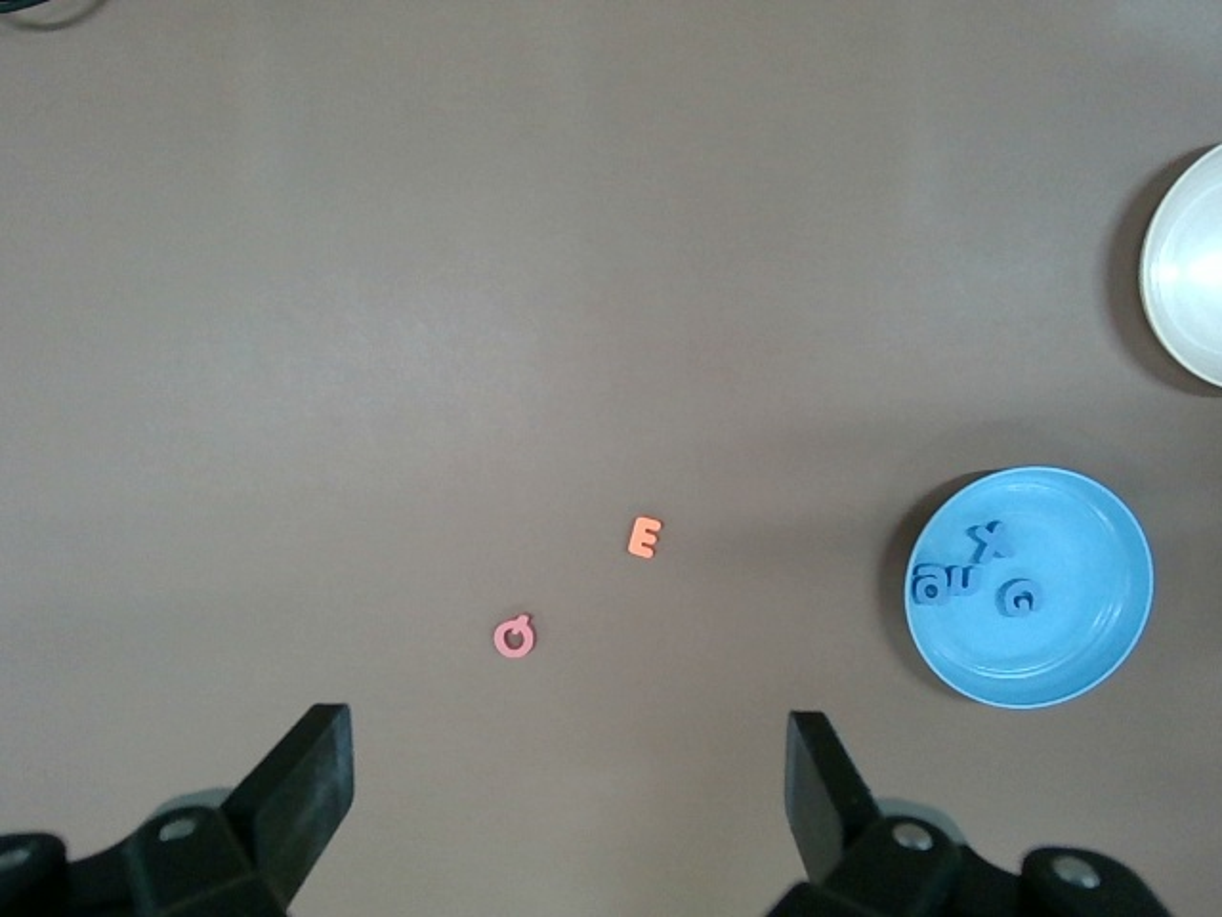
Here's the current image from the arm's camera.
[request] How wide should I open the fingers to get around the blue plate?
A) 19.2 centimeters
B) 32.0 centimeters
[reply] A
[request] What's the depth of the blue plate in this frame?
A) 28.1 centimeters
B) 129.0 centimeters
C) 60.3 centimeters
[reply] C
